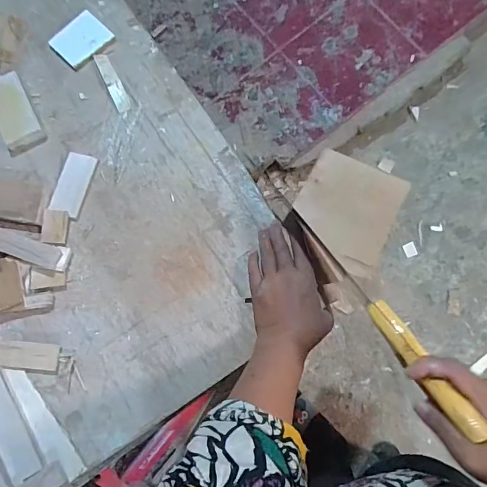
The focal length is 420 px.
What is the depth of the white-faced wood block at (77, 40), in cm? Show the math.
Endpoints: (60, 58), (102, 22)
Actual size ≈ 7.8 cm
Size in the image = √((102 - 60)² + (58 - 22)²) = 55 px
Depth = focal length × actual size / size in the image = 420 × 7.8 / 55 = 59.6 cm
